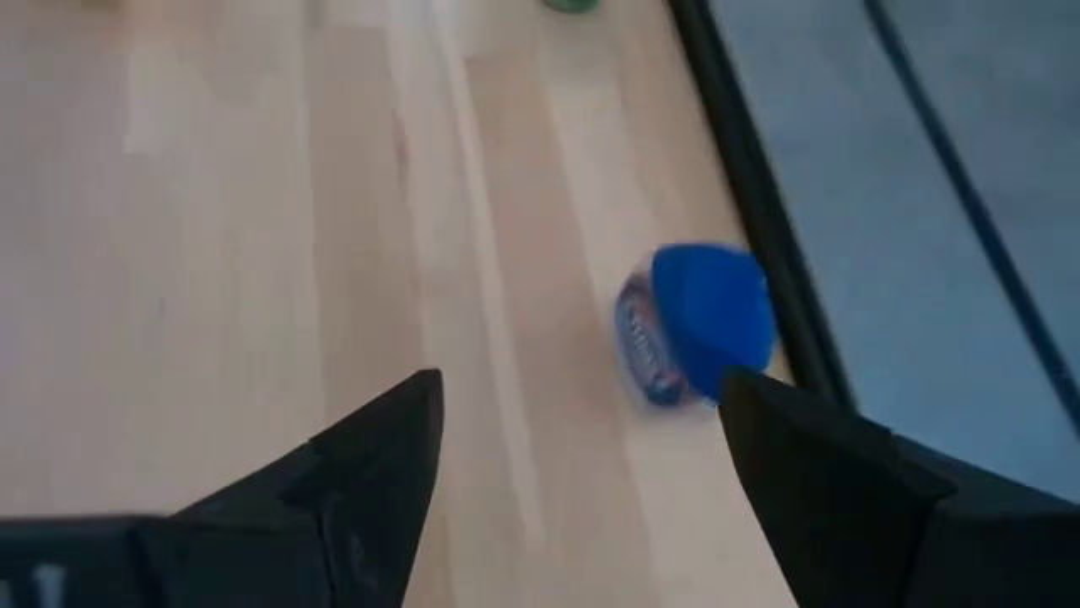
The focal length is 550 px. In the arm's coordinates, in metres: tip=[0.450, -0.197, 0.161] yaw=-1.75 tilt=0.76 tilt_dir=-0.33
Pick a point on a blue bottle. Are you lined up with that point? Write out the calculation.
Blue bottle: pixel (701, 321)
Going straight down, the gripper lands at: (513, 473)
Error right in the picture ≈ 0.064 m
Error up in the picture ≈ 0.049 m
Picture right, in the arm's axes = (cos(yaw), sin(yaw)) = (cos(-1.75), sin(-1.75)) = (-0.178, -0.984)
Picture up, in the arm's axes = (-sin(yaw), cos(yaw)) = (0.984, -0.178)
Move = error right × picture right + error up × picture up = 0.064 × (-0.178, -0.984) + 0.049 × (0.984, -0.178) = (0.037, -0.072) m
Target = tip + move = (0.450, -0.197) + (0.037, -0.072) = (0.487, -0.269) m
Distance to move = √(0.037² + (-0.072)²) = 0.081 m
Lined up (within 0.02 m)? 0.081 ≥ 0.02, so no
